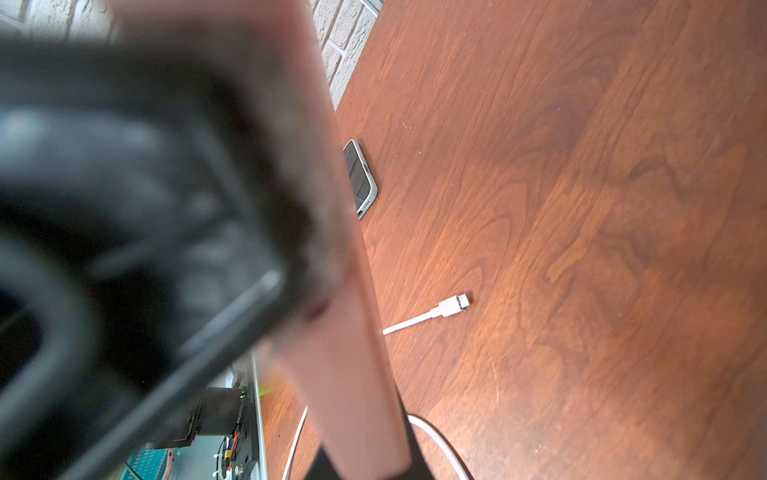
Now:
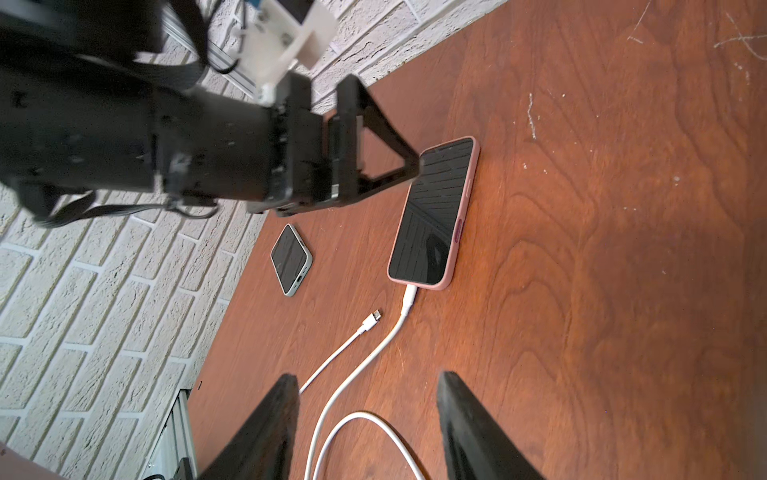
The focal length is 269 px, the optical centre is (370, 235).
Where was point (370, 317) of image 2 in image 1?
[453, 300]
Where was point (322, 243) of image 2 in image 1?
[392, 172]
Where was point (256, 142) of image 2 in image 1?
moved
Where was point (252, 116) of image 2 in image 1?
moved
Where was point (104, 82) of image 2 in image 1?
moved
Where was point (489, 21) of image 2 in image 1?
out of view
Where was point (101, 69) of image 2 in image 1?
moved
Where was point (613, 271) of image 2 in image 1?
out of view
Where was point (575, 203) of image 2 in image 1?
out of view
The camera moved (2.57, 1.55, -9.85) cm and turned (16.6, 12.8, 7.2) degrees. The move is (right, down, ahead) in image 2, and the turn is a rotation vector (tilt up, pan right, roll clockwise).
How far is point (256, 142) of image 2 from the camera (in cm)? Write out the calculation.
In image 1: it moved, so can't triangulate
Estimated depth ~ 15.5 cm
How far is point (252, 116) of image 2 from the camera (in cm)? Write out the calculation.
In image 1: it moved, so can't triangulate
Estimated depth ~ 15.6 cm
